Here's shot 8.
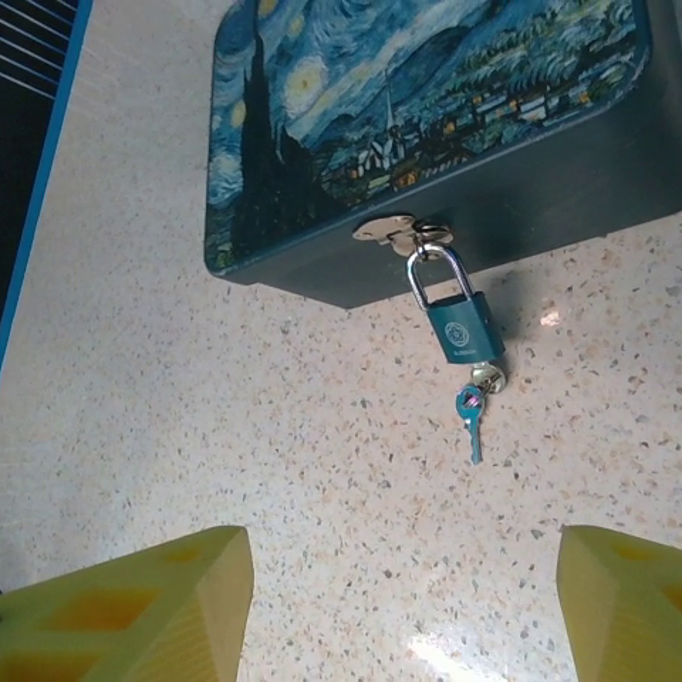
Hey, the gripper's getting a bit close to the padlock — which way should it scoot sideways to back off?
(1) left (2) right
(1) left
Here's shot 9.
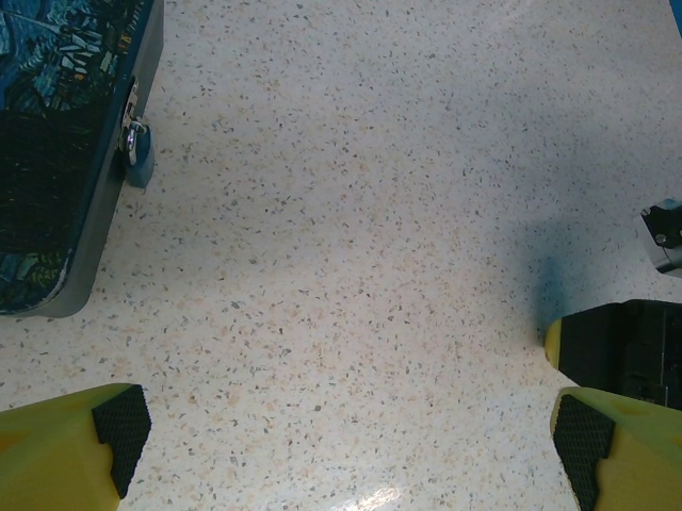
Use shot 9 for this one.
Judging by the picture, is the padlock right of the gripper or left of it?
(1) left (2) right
(1) left
